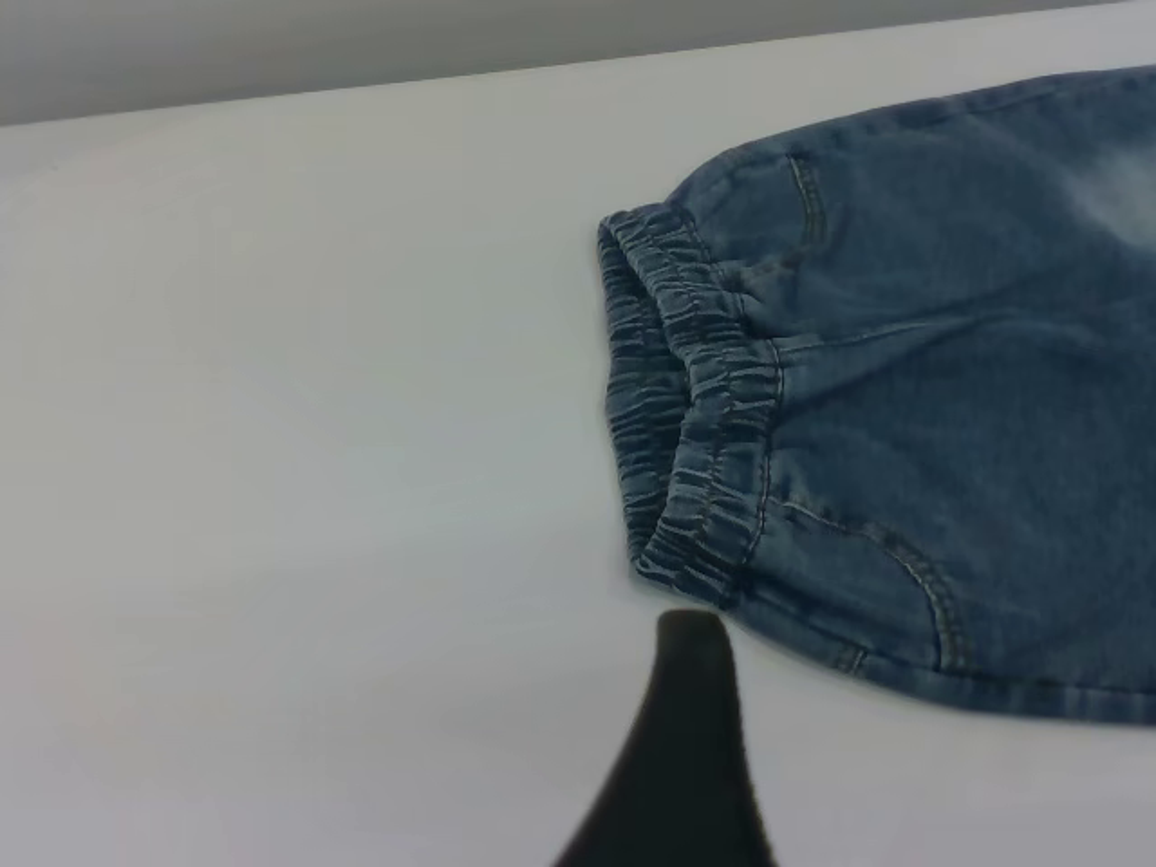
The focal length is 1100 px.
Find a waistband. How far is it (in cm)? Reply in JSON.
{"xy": [696, 434], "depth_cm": 52.4}
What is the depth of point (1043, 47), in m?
0.71
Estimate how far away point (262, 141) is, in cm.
68.5
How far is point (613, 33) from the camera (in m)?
0.76
